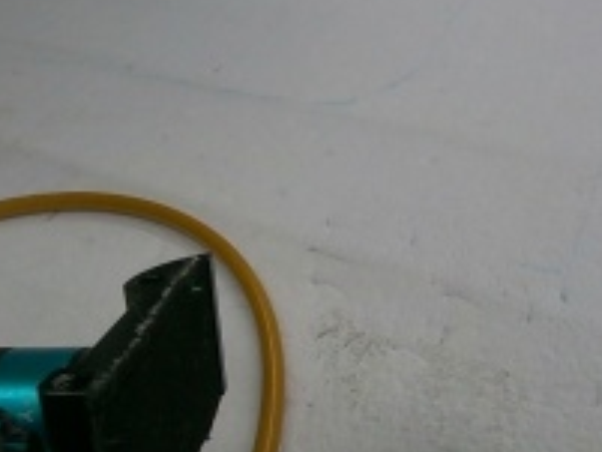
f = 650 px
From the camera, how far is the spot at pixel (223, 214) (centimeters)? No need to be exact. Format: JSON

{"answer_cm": 19}

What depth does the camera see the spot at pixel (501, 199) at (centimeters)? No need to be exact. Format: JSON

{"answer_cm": 18}

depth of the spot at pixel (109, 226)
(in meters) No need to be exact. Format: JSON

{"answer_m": 0.20}

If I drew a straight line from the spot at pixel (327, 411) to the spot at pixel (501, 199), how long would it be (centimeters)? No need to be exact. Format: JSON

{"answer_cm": 8}

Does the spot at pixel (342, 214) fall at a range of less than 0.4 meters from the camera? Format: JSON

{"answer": true}

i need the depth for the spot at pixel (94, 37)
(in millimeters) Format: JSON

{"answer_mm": 297}

